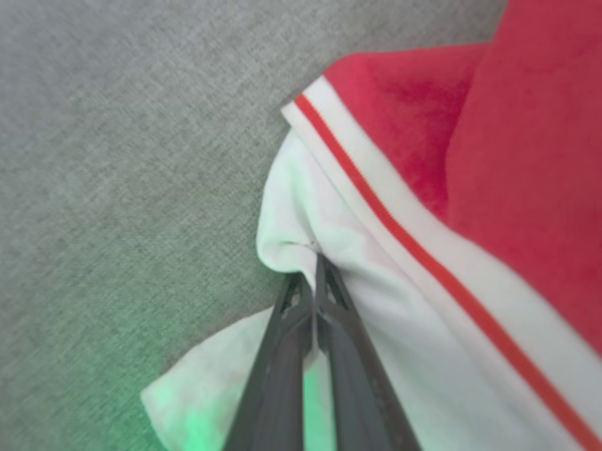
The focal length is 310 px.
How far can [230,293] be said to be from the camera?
111 mm

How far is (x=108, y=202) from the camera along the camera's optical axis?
10.7cm

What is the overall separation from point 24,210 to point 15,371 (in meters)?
0.054

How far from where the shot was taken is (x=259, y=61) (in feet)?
0.374

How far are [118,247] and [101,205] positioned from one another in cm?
1.6

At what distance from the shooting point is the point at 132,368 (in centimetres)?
10.7

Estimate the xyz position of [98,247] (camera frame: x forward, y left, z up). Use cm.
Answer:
(10.7, 6.8, -0.7)

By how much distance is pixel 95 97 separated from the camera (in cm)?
10.9

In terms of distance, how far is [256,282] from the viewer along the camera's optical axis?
0.367 feet

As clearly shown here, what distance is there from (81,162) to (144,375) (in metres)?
0.076

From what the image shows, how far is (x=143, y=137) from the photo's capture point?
0.359 ft

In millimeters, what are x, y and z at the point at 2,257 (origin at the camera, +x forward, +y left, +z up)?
(103, 100, -11)

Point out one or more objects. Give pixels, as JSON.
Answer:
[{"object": "garment", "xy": [572, 156]}]

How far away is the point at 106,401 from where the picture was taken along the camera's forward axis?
0.105 meters

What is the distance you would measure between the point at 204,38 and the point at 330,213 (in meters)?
0.081
